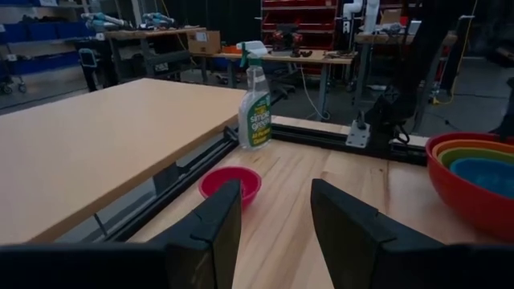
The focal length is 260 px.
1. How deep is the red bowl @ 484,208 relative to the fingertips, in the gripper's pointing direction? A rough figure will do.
Depth-wise, along the approach, the red bowl @ 484,208 lies in front of the fingers by 0.23 metres.
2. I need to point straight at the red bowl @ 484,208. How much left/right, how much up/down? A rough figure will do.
For the TCP to aim directly at the red bowl @ 484,208, the required in-plane correction is 0.32 metres to the right and 0.16 metres down.
